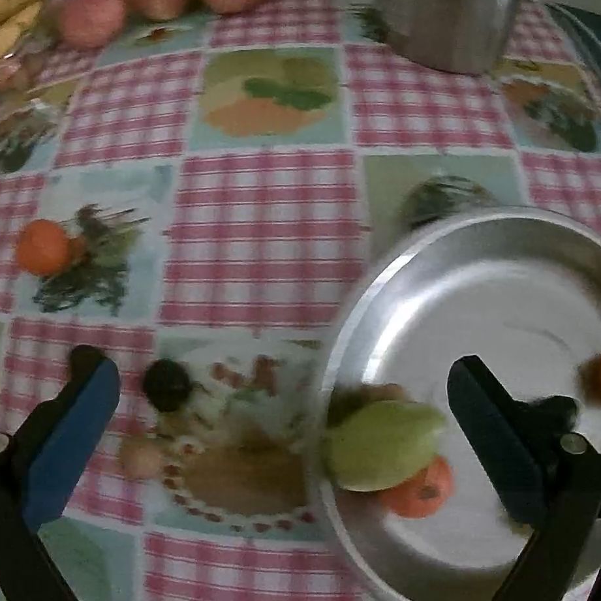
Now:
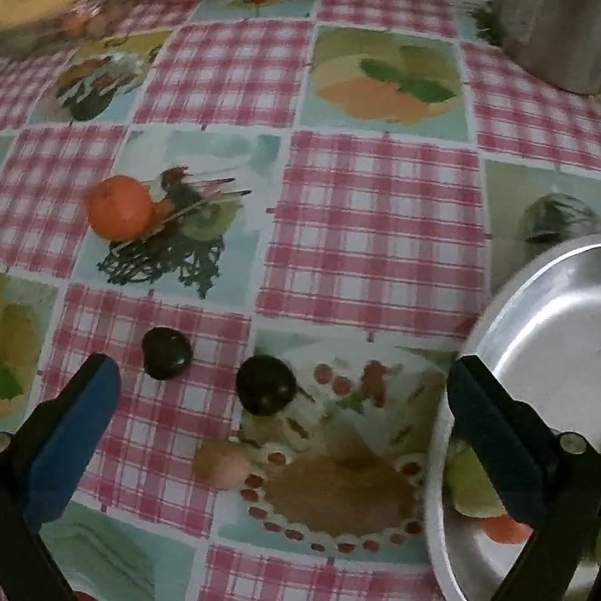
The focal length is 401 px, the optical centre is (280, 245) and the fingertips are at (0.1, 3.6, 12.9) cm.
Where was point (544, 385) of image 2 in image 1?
[439, 364]
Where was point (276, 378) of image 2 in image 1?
[172, 378]
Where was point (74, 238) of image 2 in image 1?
[12, 278]
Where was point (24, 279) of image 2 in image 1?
out of view
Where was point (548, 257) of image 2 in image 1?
[415, 240]
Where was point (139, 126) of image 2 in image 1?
[57, 172]
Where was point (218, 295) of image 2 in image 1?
[127, 312]
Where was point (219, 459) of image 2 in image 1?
[141, 453]
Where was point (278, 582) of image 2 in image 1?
[209, 563]
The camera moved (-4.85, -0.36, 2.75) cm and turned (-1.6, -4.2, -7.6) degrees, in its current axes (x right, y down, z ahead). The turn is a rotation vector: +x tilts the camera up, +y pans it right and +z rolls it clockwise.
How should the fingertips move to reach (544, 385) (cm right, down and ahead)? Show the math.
In image 1: (439, 364)
Lens distortion: too large to triangulate
Depth ≈ 17.0 cm
Right of the camera ≈ 14.0 cm
Down from the camera ≈ 7.4 cm
Offset = (right, down, depth) − fingertips = (14.0, 7.4, 17.0) − (0.1, 3.6, 12.9) = (13.9, 3.8, 4.1) cm
Would closing now pinch that exact spot? no
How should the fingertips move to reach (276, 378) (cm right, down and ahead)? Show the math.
In image 1: (172, 378)
Lens distortion: too large to triangulate
Depth ≈ 17.5 cm
Right of the camera ≈ -0.2 cm
Down from the camera ≈ 6.1 cm
Offset = (right, down, depth) − fingertips = (-0.2, 6.1, 17.5) − (0.1, 3.6, 12.9) = (-0.3, 2.5, 4.6) cm
Would closing now pinch that exact spot? no
